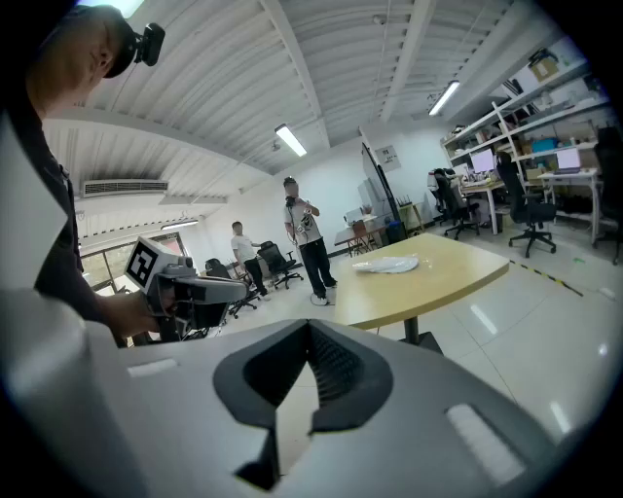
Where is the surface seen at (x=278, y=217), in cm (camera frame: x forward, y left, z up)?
(400.6, 86.5, 81.2)

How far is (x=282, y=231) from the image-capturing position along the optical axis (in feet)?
13.29

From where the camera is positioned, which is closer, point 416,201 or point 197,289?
point 197,289

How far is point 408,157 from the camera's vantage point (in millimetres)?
2830

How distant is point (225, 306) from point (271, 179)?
4.29 m

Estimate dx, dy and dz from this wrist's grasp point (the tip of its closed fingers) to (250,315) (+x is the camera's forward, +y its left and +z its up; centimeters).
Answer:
(223.7, 103.3, -116.3)

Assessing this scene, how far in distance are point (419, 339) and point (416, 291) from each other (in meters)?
0.84

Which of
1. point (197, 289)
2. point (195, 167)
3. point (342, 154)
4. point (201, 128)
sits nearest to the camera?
point (197, 289)

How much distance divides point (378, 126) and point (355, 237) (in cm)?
329.0

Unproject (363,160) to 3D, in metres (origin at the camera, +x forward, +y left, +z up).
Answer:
(1.985, -0.818, 1.322)

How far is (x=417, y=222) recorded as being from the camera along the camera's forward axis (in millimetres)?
3078

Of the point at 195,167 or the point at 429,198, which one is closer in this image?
the point at 195,167

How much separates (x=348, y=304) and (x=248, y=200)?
4454 mm

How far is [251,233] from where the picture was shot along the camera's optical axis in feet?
14.05

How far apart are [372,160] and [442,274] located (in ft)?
5.01

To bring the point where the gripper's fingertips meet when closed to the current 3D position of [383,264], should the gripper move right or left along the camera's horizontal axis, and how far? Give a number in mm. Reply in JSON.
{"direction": "right", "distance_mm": 324}

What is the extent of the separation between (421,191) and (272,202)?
3.91 metres

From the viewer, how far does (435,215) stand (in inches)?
116.83

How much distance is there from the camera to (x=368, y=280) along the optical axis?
57.8 cm

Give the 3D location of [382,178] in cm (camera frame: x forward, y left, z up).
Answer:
(148.0, -81.4, 77.0)

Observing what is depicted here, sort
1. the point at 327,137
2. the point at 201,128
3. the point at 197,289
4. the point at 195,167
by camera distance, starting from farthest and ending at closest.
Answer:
the point at 327,137 → the point at 195,167 → the point at 201,128 → the point at 197,289

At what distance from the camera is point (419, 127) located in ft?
8.51

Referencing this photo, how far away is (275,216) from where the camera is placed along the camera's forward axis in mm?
4020

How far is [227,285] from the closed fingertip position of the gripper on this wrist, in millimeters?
143

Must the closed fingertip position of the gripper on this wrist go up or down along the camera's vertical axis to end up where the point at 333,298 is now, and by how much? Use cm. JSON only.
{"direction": "down", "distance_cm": 67.0}

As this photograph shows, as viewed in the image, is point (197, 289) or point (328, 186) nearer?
point (197, 289)

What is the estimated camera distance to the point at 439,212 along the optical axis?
271.7cm
